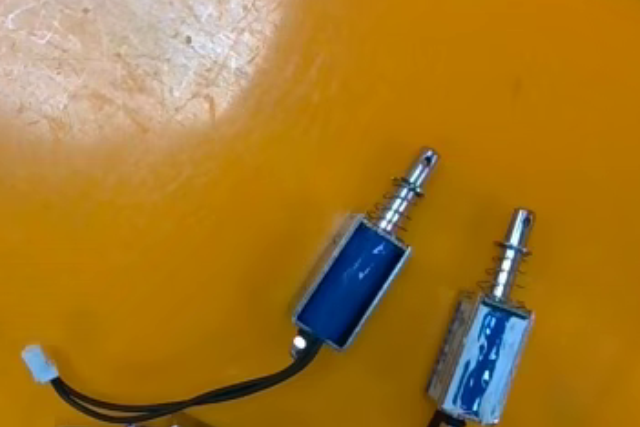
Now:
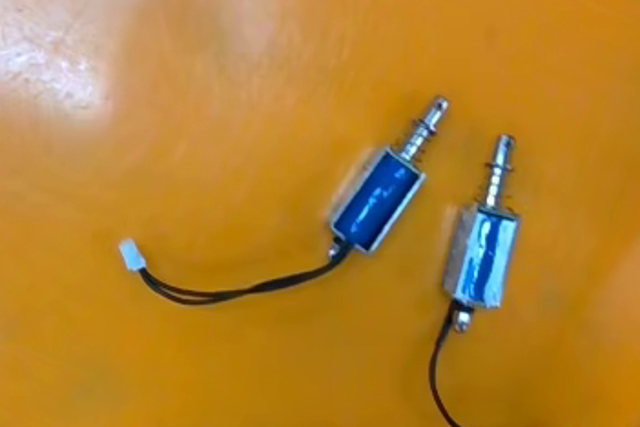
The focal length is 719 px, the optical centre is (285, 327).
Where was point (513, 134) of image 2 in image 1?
[533, 208]
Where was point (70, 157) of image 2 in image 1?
out of view
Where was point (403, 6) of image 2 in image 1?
[411, 35]
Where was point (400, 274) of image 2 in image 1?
[376, 368]
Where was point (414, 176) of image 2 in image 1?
[398, 251]
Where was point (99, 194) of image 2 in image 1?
[0, 232]
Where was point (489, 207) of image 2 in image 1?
[496, 298]
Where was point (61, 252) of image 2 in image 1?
out of view
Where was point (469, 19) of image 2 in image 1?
[492, 59]
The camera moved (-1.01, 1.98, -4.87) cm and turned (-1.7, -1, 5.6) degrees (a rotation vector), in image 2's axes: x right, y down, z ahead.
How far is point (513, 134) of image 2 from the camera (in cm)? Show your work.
Match in image 1: (533, 208)
Lens distortion: small
Corrected for the turn = (533, 208) rotated by (1.7, 1, -5.6) degrees = (535, 161)
Parallax in y = 161 − 134 = 27 px
Pixels from centre = 161 − 327 = -166 px
Depth = (focal length × move down − pixels from centre × move ahead) / parallax = (719 × 1.98 − (-166) × (-4.87)) / 27 = (1423.62 − 808.42) / 27 = 615.2 / 27 = 22.8 cm
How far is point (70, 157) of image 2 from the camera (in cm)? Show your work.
Match in image 1: out of view, so can't triangulate
Estimated depth ≈ 21.6 cm
